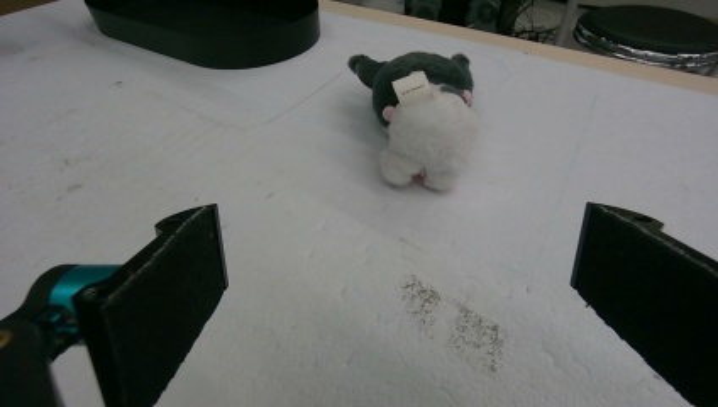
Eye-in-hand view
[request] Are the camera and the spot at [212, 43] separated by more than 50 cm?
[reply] No
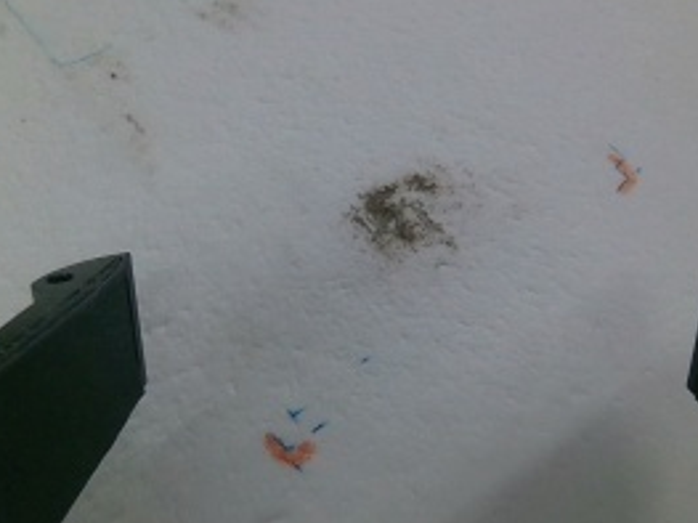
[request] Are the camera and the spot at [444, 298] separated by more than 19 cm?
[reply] No
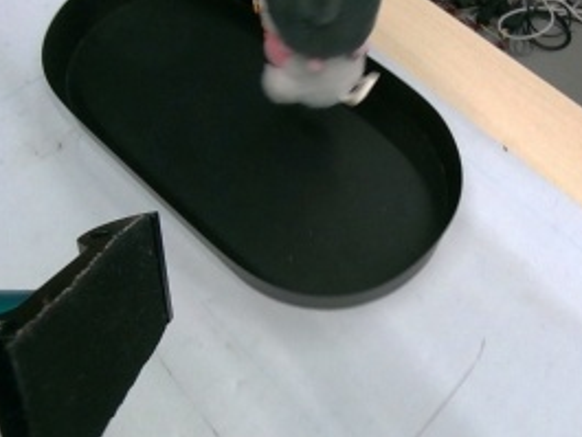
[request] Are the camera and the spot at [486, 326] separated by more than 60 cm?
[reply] No
